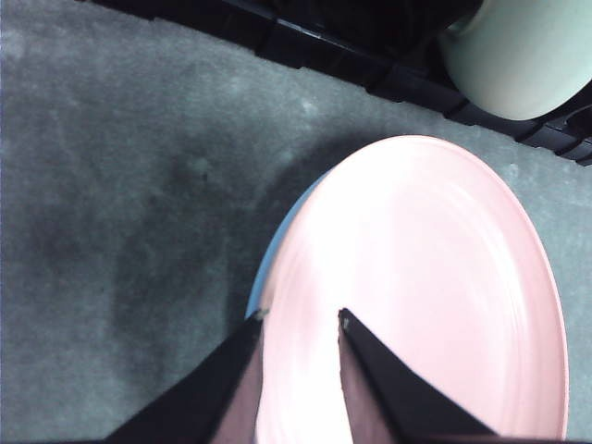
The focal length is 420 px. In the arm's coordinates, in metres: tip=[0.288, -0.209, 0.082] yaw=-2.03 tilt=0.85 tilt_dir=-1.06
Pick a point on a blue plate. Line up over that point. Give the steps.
Blue plate: at (265, 268)
Where the gripper would land: (227, 332)
Offset right in the image ≈ -0.004 m
Offset up in the image ≈ 0.019 m
Image right, in the arm's axes = (cos(yaw), sin(yaw)) = (cos(-2.03), sin(-2.03)) = (-0.443, -0.896)
Image up, in the arm's axes = (-sin(yaw), cos(yaw)) = (0.896, -0.443)
Move = offset right * image right + offset up * image up = -0.004 * (-0.443, -0.896) + 0.019 * (0.896, -0.443) = (0.019, -0.005) m
Target = tip + move = (0.288, -0.209) + (0.019, -0.005) = (0.307, -0.214) m
Distance to move = sqrt(0.019^2 + (-0.005)^2) = 0.01965 m
Already lined up (within 0.02 m)? 0.01965 < 0.02, so yes
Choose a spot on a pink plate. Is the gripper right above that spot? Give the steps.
Pink plate: at (416, 277)
Where the gripper would land: (227, 332)
Offset right in the image ≈ 0.098 m
Offset up in the image ≈ 0.030 m
Image right, in the arm's axes = (cos(yaw), sin(yaw)) = (cos(-2.03), sin(-2.03)) = (-0.443, -0.896)
Image up, in the arm's axes = (-sin(yaw), cos(yaw)) = (0.896, -0.443)
Move = offset right * image right + offset up * image up = 0.098 * (-0.443, -0.896) + 0.030 * (0.896, -0.443) = (-0.017, -0.101) m
Target = tip + move = (0.288, -0.209) + (-0.017, -0.101) = (0.271, -0.310) m
Distance to move = sqrt((-0.017)^2 + (-0.101)^2) = 0.102 m
Lined up (within 0.02 m)? 0.102 >= 0.02, so no
